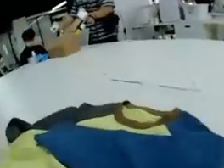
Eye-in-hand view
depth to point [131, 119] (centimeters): 31.7
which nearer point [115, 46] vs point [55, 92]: point [55, 92]
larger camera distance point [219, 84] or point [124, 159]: point [219, 84]
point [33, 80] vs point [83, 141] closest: point [83, 141]
